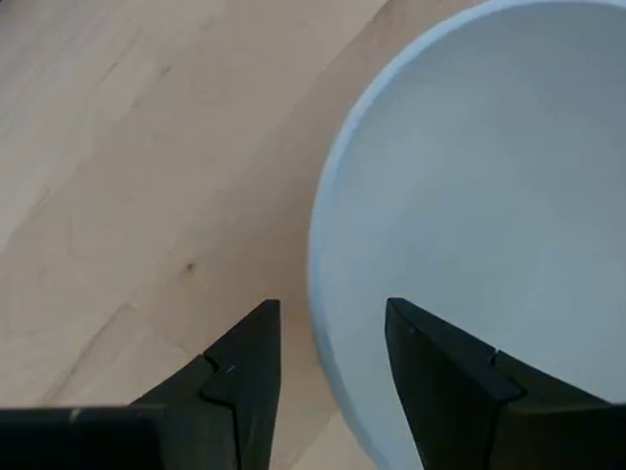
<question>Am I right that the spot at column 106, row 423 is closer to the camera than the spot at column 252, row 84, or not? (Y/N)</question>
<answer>Y</answer>
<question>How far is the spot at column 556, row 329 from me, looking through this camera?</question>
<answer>It's roughly 6.8 inches from the lens.</answer>
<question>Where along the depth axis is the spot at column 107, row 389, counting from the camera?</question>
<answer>About 5.8 inches from the camera.</answer>
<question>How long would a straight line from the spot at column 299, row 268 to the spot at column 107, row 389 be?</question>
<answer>About 3.3 inches.</answer>
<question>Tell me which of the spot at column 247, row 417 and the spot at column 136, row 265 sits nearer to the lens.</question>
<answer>Going with the spot at column 247, row 417.</answer>
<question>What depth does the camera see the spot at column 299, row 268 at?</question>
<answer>6.4 inches.</answer>
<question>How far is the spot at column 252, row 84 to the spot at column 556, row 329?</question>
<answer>Just about 6.1 inches.</answer>
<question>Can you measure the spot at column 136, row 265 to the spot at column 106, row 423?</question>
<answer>I get 5.0 inches.</answer>
